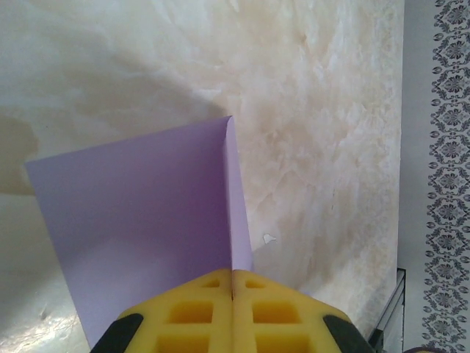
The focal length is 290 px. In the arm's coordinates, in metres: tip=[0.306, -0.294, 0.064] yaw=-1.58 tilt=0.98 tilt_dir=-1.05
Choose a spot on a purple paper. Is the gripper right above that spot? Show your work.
Purple paper: pixel (144, 212)
Where the gripper would land: (146, 257)
Error right in the image ≈ 0.000 m
Error up in the image ≈ 0.019 m
Image right, in the arm's axes = (cos(yaw), sin(yaw)) = (cos(-1.58), sin(-1.58)) = (-0.009, -1.000)
Image up, in the arm's axes = (-sin(yaw), cos(yaw)) = (1.000, -0.009)
Move = error right * image right + error up * image up = 0.000 * (-0.009, -1.000) + 0.019 * (1.000, -0.009) = (0.019, 0.000) m
Goal = tip + move = (0.306, -0.294) + (0.019, 0.000) = (0.325, -0.294) m
Distance to move = sqrt(0.019^2 + 0.000^2) = 0.019 m
Lined up (within 0.02 m)? 0.019 < 0.02, so yes
